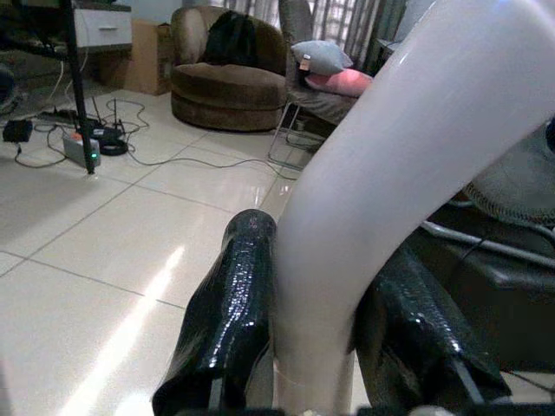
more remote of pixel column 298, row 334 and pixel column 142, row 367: pixel column 142, row 367
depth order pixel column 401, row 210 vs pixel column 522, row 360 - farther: pixel column 522, row 360
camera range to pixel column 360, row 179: 61 mm
